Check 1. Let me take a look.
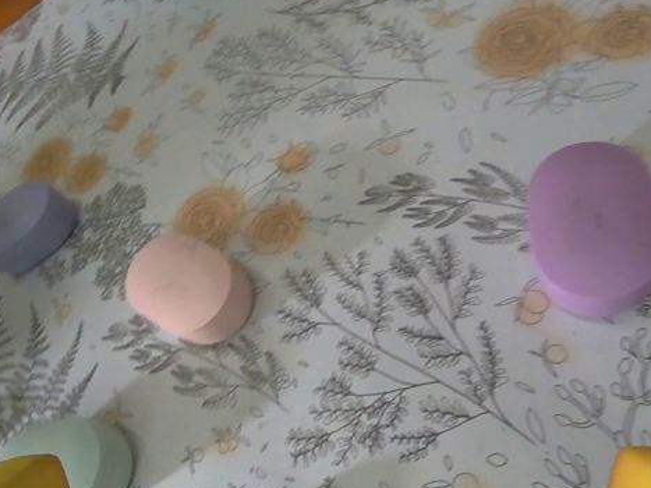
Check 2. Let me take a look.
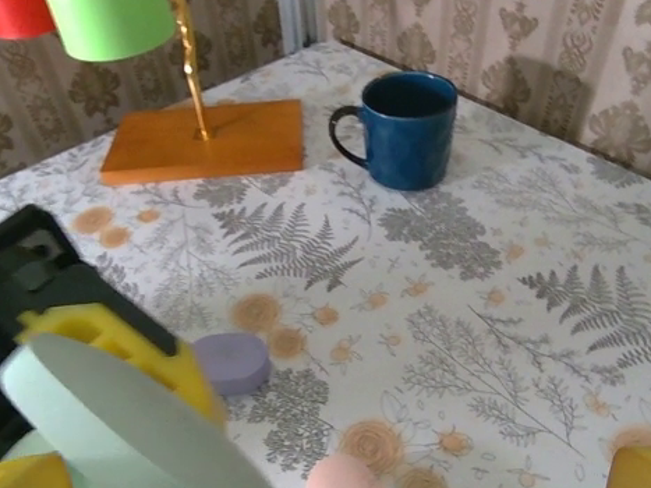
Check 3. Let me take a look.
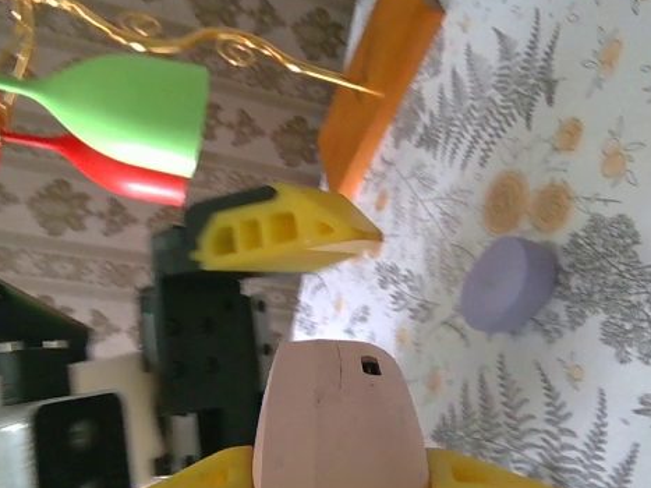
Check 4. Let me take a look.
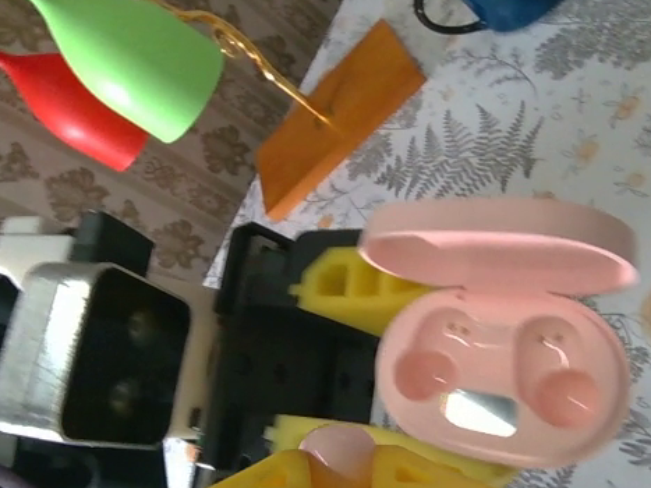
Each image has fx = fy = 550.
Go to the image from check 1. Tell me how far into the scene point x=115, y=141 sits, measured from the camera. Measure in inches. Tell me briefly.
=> 13.2 inches.
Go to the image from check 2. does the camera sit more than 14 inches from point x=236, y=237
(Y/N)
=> Y.
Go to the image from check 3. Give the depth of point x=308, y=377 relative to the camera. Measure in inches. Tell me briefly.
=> 3.6 inches.
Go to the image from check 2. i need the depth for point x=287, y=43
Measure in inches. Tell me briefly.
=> Estimated at 34.0 inches.
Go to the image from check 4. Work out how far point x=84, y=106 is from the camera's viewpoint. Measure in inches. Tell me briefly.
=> Depth: 17.9 inches.
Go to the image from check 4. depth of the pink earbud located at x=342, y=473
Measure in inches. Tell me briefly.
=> About 3.3 inches from the camera.
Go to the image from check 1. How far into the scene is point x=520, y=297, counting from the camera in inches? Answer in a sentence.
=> Its depth is about 7.8 inches.
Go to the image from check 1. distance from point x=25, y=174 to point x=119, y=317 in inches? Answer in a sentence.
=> The distance is about 5.9 inches.
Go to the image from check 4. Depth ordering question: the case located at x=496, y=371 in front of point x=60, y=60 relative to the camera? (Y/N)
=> Y.
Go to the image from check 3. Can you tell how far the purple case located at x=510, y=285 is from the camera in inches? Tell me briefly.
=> About 11.0 inches.
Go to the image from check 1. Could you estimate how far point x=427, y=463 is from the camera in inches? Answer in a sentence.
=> I'd estimate 7.3 inches.
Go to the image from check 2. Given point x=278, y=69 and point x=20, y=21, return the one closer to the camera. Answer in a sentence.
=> Point x=20, y=21 is nearer.
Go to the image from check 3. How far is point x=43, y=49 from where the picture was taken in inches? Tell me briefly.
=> About 24.8 inches from the camera.
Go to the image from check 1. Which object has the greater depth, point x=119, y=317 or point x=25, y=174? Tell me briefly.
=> Probably point x=25, y=174.
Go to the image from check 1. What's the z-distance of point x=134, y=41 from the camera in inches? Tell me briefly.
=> Estimated at 14.9 inches.
